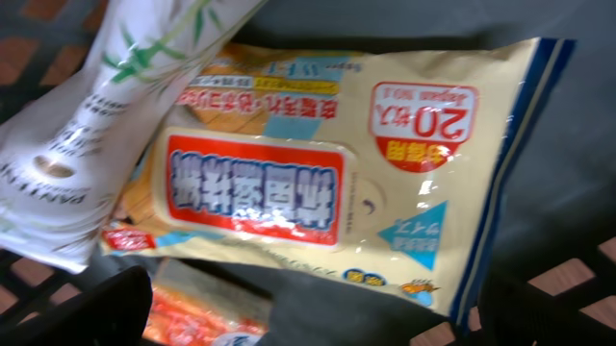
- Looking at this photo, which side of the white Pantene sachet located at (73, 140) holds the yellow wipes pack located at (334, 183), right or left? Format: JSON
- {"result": "right"}
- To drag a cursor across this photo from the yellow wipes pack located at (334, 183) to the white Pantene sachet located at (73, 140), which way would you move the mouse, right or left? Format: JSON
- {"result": "left"}
